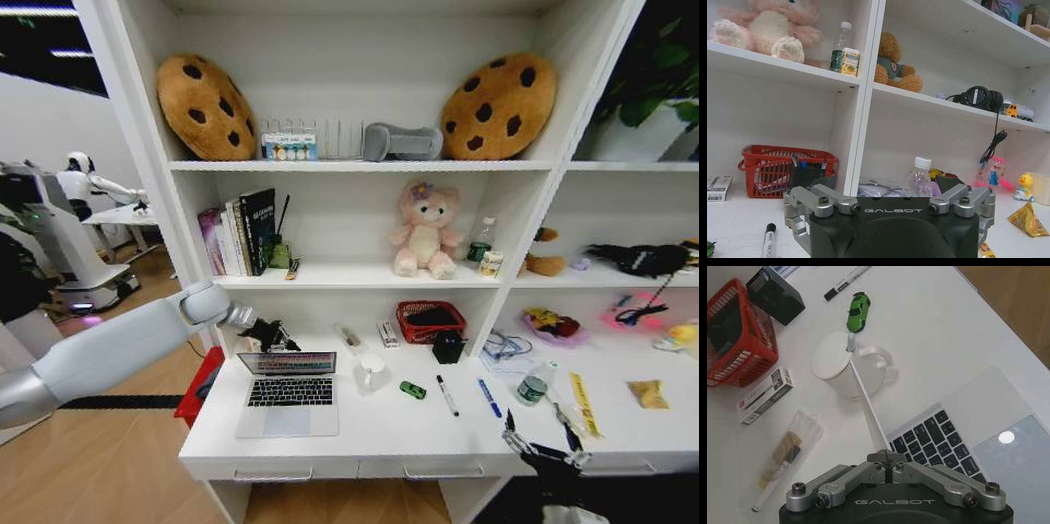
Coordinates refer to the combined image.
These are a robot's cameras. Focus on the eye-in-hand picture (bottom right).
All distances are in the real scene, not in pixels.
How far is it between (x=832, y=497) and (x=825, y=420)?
1.339 ft

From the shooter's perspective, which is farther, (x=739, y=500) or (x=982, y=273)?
(x=982, y=273)

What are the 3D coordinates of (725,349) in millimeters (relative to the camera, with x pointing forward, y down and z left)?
(677, -110, 366)

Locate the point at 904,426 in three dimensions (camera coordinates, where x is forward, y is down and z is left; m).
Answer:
(0.440, 0.048, -0.039)

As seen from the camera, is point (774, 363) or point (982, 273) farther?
point (982, 273)

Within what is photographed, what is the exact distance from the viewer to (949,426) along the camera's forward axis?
15.90 inches

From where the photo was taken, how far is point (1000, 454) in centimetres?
35.9

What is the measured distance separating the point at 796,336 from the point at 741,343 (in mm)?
131

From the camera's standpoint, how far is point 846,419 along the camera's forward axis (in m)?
0.511

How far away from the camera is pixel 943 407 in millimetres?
419

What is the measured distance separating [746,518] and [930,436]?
1.282ft

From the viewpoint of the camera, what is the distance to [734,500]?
564mm

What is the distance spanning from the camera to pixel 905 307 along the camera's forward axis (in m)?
0.537

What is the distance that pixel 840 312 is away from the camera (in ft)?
2.058

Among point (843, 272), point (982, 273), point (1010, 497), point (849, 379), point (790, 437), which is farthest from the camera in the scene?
point (982, 273)

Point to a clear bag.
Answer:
[785, 458]

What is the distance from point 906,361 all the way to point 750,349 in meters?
0.341

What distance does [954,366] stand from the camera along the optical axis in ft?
1.455
